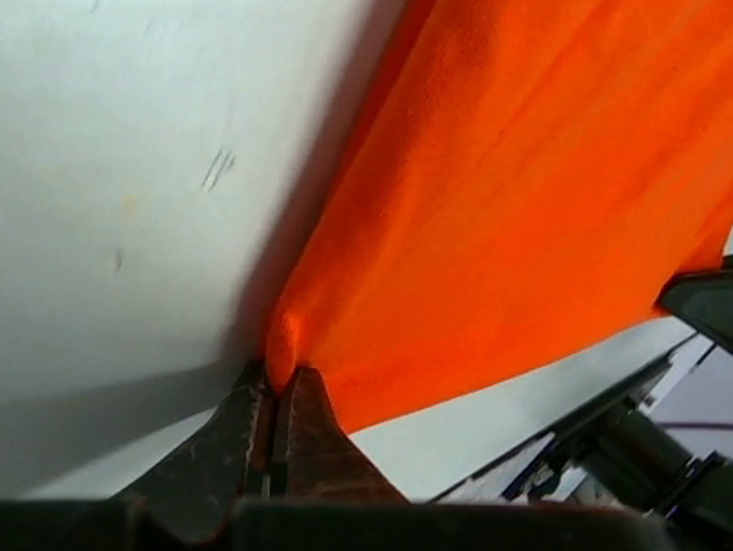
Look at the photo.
Tell me the distance from the camera to the spot at pixel column 156, row 437. (in inches) 5.5 inches
How far from the spot at pixel column 504, row 309 is the spot at pixel column 156, row 437? (in inches) 4.5 inches
What's the extra depth of the spot at pixel column 227, row 296 beyond the spot at pixel column 218, row 174? (in inches) 0.8 inches
Tell me the distance from the viewpoint to the spot at pixel column 53, row 377. (in inches) 4.2 inches
